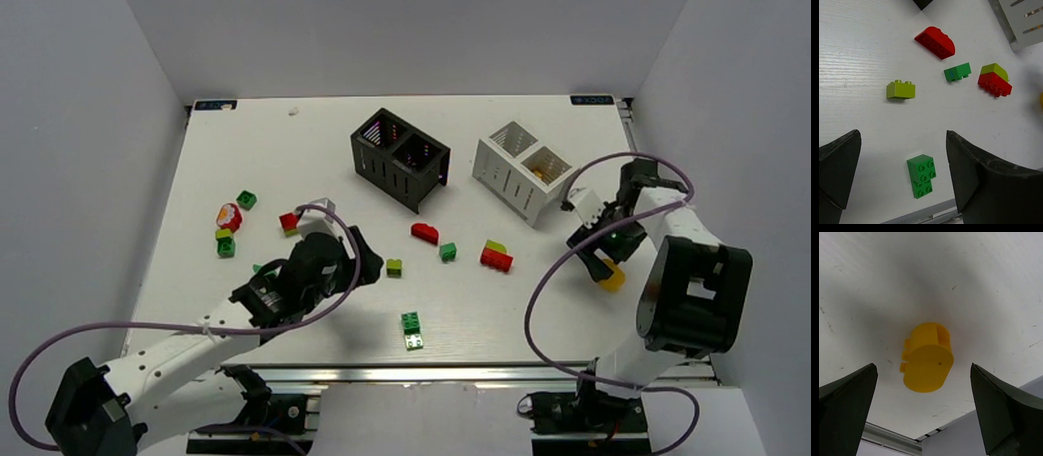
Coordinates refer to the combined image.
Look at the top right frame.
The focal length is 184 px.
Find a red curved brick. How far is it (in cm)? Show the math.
Pixel: (935, 42)
Edges: (923, 31), (954, 54)
Apparent size = √((954 - 923)² + (54 - 31)²) = 39 px
Actual size ≈ 6.3 cm
Depth = focal length · actual size / apparent size = 184 · 6.3 / 39 = 29.7 cm
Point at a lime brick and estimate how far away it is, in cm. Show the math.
Pixel: (901, 89)
Edges: (886, 89), (915, 89)
Apparent size = 915 - 886 = 29 px
Actual size ≈ 4.3 cm
Depth = focal length · actual size / apparent size = 184 · 4.3 / 29 = 27.3 cm
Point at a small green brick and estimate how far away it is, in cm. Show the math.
Pixel: (957, 72)
Edges: (945, 76), (970, 69)
Apparent size = √((970 - 945)² + (76 - 69)²) = 26 px
Actual size ≈ 4.4 cm
Depth = focal length · actual size / apparent size = 184 · 4.4 / 26 = 31.1 cm
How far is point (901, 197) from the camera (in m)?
0.286
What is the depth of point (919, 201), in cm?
30.1
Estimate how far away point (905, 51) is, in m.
0.290
